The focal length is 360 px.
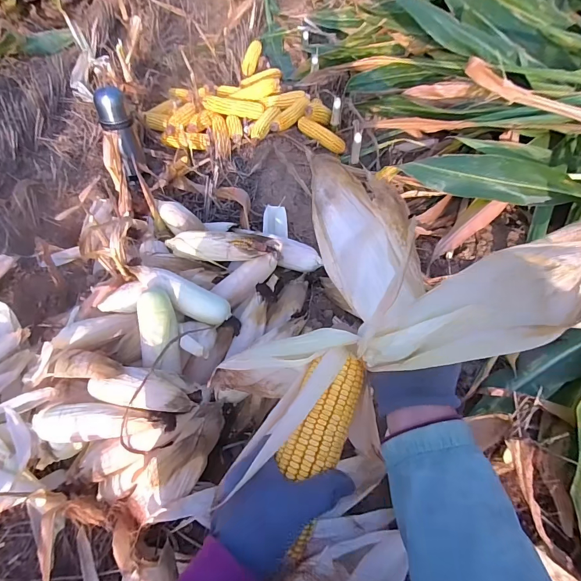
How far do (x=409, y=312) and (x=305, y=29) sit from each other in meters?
1.801

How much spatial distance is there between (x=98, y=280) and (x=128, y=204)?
0.243 meters

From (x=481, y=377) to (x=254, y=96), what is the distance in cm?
121.0

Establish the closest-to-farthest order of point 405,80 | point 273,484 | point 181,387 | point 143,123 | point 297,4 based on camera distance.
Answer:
point 273,484 < point 181,387 < point 143,123 < point 405,80 < point 297,4

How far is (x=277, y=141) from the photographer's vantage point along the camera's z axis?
129.1 cm

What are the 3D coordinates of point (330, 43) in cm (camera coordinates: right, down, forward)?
(17.6, -109.9, 167.0)

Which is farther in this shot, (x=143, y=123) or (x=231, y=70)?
(x=231, y=70)

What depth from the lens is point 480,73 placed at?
0.817 m

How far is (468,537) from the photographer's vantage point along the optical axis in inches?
9.54

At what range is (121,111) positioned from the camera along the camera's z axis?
107.7cm

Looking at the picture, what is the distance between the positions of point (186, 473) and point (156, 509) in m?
0.077

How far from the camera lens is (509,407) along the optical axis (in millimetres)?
729

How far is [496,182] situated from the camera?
0.976 metres

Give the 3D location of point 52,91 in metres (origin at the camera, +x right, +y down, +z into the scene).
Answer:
(-0.990, -0.824, 1.502)

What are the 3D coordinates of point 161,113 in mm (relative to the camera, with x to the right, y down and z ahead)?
(-492, -671, 1386)

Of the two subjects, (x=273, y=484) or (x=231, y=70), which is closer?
(x=273, y=484)

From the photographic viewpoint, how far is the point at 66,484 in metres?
0.578

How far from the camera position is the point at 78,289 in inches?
37.63

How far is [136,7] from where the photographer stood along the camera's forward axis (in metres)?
1.991

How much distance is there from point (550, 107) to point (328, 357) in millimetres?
897

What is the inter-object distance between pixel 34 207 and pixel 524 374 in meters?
1.358

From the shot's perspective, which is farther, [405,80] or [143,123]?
[405,80]

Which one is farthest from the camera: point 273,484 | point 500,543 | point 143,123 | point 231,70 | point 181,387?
point 231,70
